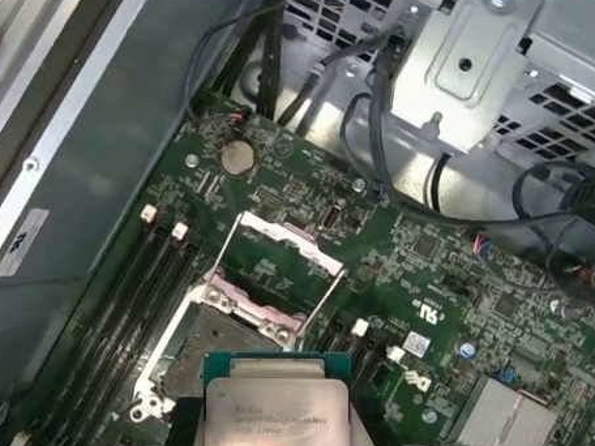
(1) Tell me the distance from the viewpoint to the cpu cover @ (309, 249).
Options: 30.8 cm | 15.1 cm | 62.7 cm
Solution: 30.8 cm
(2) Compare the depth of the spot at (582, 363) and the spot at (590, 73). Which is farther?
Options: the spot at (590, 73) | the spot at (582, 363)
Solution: the spot at (582, 363)
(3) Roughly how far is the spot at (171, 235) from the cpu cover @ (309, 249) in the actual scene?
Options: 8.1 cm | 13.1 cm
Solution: 8.1 cm
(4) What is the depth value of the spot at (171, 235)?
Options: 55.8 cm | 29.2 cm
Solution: 29.2 cm
